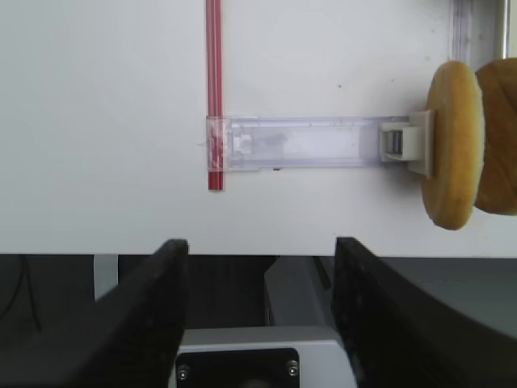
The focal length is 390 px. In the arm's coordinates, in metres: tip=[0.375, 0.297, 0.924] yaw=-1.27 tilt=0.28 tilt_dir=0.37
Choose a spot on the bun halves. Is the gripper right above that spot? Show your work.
Bun halves: at (468, 145)
Where the gripper would land: (263, 193)
Offset right in the picture: about 0.093 m
Offset up in the picture: about 0.035 m
Picture right, in the arm's axes = (cos(yaw), sin(yaw)) = (cos(-1.27), sin(-1.27)) = (0.296, -0.955)
Picture up, in the arm's axes = (-sin(yaw), cos(yaw)) = (0.955, 0.296)
Move = offset right * picture right + offset up * picture up = 0.093 * (0.296, -0.955) + 0.035 * (0.955, 0.296) = (0.061, -0.078) m
New position = tip + move = (0.375, 0.297) + (0.061, -0.078) = (0.436, 0.219) m
Distance to move = sqrt(0.061^2 + (-0.078)^2) = 0.099 m
Lined up (within 0.02 m)? 0.099 >= 0.02, so no
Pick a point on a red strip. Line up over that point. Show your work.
Red strip: at (214, 90)
Where the gripper would land: (263, 193)
Offset right in the picture: about -0.034 m
Offset up in the picture: about 0.073 m
Picture right, in the arm's axes = (cos(yaw), sin(yaw)) = (cos(-1.27), sin(-1.27)) = (0.296, -0.955)
Picture up, in the arm's axes = (-sin(yaw), cos(yaw)) = (0.955, 0.296)
Move = offset right * picture right + offset up * picture up = -0.034 * (0.296, -0.955) + 0.073 * (0.955, 0.296) = (0.060, 0.054) m
New position = tip + move = (0.375, 0.297) + (0.060, 0.054) = (0.435, 0.351) m
Distance to move = sqrt(0.060^2 + 0.054^2) = 0.081 m
Lined up before moving (within 0.02 m)? 0.081 >= 0.02, so no
